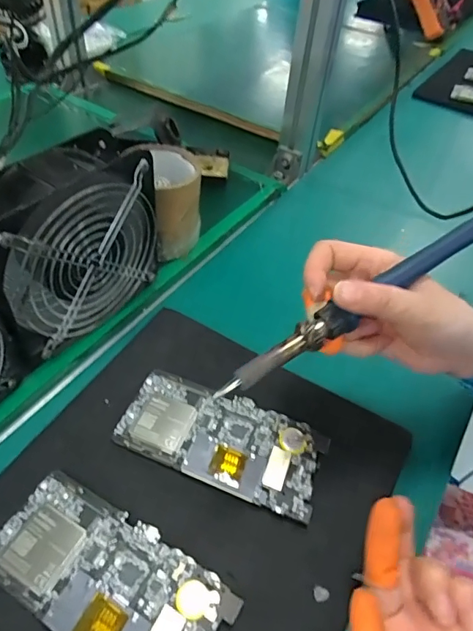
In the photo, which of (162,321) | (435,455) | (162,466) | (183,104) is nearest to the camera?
(162,466)

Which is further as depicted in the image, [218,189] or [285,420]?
[218,189]

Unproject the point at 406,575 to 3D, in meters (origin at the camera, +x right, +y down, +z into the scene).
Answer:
(0.101, 0.155, 0.279)

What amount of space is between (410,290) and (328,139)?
50.9 centimetres

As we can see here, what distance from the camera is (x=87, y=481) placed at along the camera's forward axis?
32.5 centimetres

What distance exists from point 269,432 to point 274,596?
108 mm

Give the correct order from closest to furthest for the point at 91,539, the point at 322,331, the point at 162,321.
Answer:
the point at 322,331
the point at 91,539
the point at 162,321

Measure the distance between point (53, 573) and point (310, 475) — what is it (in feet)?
0.599

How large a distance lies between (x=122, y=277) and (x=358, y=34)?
1.007m

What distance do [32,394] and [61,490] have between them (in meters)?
0.091

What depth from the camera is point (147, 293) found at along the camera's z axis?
0.446m

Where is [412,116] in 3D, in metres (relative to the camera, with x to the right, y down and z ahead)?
(0.296, -0.335, 0.766)

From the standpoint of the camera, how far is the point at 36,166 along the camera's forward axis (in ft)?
1.022

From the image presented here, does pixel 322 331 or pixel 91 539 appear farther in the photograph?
pixel 91 539

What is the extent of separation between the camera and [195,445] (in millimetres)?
346

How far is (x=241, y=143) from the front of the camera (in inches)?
29.34

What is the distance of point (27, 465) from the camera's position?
0.327m

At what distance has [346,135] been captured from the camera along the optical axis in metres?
0.707

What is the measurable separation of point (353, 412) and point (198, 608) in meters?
0.185

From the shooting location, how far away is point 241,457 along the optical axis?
1.123 ft

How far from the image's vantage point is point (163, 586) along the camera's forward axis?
0.929 feet

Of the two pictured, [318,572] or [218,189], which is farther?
[218,189]

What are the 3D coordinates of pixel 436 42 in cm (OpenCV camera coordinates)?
(43.0, -59.2, 98.1)
